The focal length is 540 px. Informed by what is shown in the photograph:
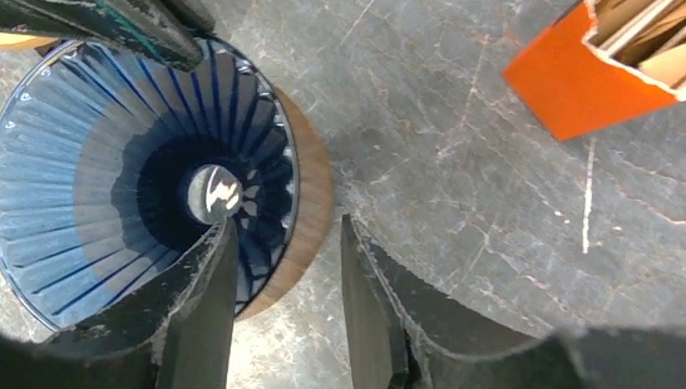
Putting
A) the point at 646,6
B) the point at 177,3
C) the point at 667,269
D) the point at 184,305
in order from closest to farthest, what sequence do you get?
the point at 184,305 → the point at 177,3 → the point at 646,6 → the point at 667,269

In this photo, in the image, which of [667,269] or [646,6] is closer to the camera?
[646,6]

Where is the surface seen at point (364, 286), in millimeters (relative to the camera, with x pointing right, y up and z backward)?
(4, -17, -103)

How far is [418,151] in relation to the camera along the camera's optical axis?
34.1 centimetres

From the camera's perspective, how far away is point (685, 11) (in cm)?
24.0

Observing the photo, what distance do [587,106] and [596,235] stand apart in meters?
0.102

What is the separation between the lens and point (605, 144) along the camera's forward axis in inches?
13.31

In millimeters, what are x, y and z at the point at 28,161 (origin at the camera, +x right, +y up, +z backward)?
(-98, 10, -160)

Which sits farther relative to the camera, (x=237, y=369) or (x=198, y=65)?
(x=237, y=369)

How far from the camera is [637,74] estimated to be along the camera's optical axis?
0.694ft

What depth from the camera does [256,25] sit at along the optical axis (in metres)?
0.344

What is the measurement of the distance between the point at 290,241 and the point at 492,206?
21.3 centimetres

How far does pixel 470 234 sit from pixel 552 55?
0.120 meters

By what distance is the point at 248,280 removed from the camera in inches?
5.94

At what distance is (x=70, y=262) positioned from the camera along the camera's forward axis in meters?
0.166

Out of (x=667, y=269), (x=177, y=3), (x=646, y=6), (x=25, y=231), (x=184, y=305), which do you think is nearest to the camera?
(x=184, y=305)

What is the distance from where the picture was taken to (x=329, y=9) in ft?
1.125

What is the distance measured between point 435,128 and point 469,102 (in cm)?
2.6

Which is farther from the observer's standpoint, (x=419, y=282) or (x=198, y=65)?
(x=198, y=65)

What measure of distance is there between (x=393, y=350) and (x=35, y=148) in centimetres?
13.8

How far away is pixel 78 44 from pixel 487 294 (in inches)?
10.58

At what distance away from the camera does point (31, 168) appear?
0.161 metres

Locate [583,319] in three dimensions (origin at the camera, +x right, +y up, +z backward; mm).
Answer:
(141, -73, -337)
